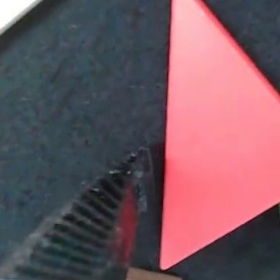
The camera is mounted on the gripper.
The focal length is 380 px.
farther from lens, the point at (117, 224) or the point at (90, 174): the point at (90, 174)
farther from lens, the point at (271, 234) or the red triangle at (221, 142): the point at (271, 234)
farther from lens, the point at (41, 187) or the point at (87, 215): the point at (41, 187)
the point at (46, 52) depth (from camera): 0.110 m
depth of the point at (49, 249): 0.092 m
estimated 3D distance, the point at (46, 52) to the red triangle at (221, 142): 0.057 m
